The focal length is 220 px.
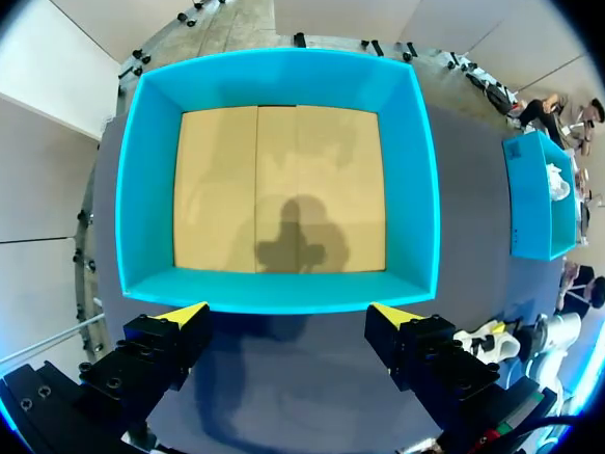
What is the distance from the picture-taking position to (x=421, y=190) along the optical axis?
23.7 centimetres

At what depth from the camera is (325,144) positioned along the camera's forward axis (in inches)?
13.37

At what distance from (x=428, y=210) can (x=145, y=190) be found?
1.192ft

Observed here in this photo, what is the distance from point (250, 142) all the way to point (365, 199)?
20.8 centimetres

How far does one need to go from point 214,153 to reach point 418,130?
1.006 feet

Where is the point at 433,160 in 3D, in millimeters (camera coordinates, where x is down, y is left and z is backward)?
(-75, -151, -213)

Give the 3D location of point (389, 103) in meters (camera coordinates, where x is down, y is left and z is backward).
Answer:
(-0.195, -0.141, -0.291)

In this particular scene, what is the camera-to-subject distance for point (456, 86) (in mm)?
1215

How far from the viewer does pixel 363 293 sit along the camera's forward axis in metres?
0.239

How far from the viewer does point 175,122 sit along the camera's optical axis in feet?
0.993

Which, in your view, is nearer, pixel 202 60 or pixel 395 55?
pixel 202 60

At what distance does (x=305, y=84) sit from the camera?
27.8cm

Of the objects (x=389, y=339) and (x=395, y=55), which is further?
(x=395, y=55)

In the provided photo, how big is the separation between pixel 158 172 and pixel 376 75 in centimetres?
35.0

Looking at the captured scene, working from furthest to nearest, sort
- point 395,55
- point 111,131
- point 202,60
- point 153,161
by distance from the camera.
point 395,55 > point 111,131 > point 153,161 > point 202,60

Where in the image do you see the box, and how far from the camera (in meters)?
(148, 177), 0.249 meters

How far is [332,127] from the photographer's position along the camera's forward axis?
340mm

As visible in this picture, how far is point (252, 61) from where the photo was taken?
8.70 inches
